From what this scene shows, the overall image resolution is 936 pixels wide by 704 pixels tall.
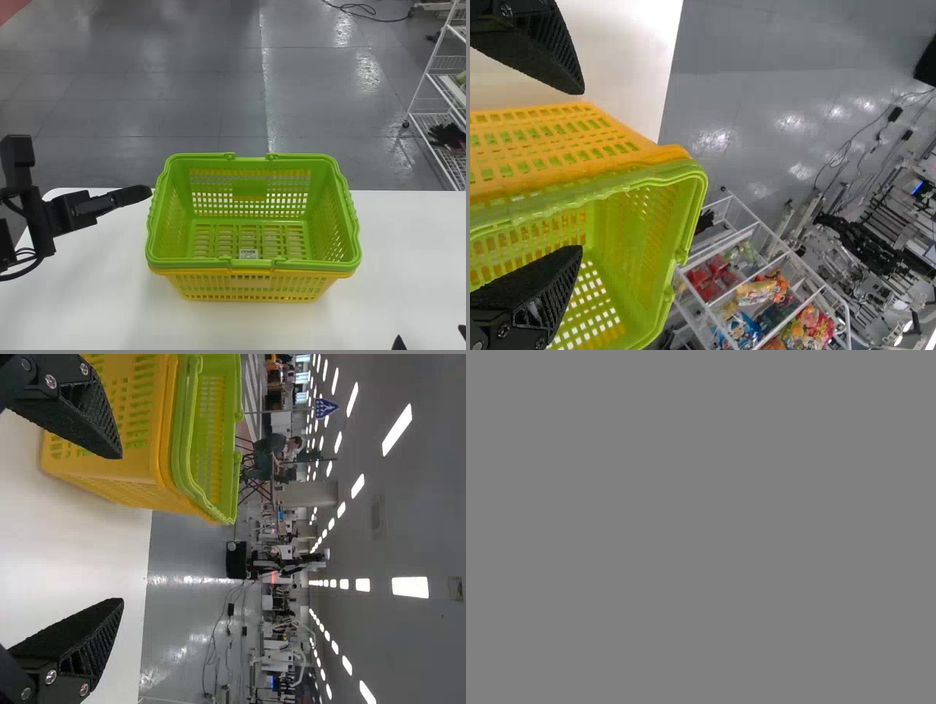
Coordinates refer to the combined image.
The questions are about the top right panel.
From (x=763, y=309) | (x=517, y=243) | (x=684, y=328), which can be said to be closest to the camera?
(x=517, y=243)

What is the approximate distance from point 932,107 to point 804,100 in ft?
14.333

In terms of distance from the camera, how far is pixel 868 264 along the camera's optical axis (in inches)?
149.20

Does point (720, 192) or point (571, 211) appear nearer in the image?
point (571, 211)

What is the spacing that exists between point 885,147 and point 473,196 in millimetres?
5401

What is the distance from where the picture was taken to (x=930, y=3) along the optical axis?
2.582 meters

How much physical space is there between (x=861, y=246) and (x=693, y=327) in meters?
3.131

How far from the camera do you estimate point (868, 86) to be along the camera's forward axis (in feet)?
9.268

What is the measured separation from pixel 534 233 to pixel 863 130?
3.729 metres

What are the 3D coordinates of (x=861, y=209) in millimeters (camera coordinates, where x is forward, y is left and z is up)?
(6491, -3390, -730)

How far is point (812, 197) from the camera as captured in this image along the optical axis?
12.567 feet

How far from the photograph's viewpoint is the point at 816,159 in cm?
310.4

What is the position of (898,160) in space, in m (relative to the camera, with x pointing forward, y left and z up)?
(6.070, -3.941, 0.284)

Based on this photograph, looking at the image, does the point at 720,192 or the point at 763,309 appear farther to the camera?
the point at 720,192

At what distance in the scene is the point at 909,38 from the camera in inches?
108.23

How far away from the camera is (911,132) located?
5.229 metres

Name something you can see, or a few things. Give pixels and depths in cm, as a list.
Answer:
- green basket [623,243]: 45.2 cm

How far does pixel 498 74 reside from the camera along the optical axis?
331mm
